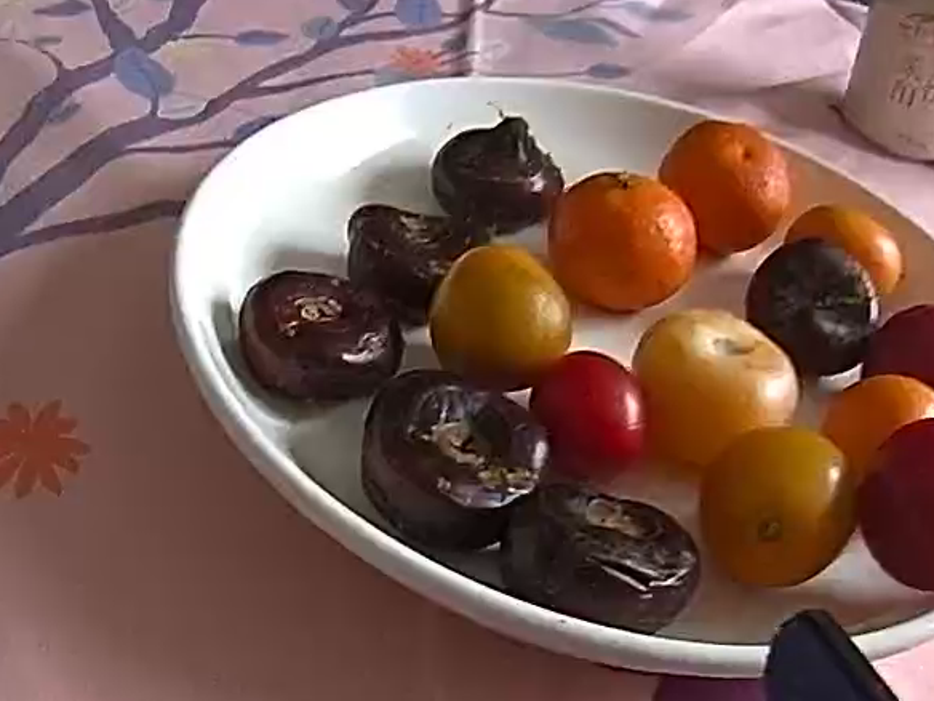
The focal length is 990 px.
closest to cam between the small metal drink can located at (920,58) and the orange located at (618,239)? The closer one is the orange.
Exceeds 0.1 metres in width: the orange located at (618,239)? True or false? False
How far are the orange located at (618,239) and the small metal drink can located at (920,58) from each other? Roughly 24.8 centimetres in a straight line.
